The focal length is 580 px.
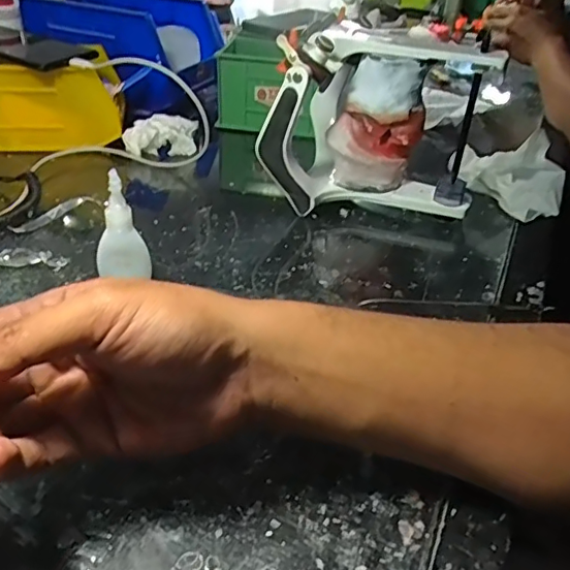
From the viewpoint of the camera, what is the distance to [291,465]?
0.973 ft

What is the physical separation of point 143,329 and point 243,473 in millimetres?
110

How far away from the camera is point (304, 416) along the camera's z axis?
260mm

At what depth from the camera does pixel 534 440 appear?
26.1 cm

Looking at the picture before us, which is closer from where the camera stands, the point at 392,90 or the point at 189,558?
the point at 189,558

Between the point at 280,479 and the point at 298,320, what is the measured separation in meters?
0.09

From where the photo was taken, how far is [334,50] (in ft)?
1.51

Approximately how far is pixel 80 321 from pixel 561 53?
0.91 meters

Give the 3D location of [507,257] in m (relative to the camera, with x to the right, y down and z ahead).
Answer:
(0.186, -0.023, 0.481)

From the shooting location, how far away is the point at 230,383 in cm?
24.5

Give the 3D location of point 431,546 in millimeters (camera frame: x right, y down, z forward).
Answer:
(68, 122, 268)

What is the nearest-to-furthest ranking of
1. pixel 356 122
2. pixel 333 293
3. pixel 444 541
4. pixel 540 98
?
pixel 444 541, pixel 333 293, pixel 356 122, pixel 540 98

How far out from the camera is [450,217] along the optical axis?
0.51 m

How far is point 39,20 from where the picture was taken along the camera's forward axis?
70.2 cm

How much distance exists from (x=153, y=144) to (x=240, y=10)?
1.830ft

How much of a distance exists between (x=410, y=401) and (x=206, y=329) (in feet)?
0.32

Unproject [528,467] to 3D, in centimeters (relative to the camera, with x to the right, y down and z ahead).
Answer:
(11.1, 8.3, 26.4)

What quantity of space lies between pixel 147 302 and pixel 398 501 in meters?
0.16

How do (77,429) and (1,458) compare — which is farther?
(77,429)

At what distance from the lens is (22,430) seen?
23.2cm

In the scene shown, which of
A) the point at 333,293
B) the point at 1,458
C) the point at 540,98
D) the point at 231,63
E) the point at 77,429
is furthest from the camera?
the point at 540,98

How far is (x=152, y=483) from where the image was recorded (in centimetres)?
28.3

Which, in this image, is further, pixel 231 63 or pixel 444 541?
pixel 231 63
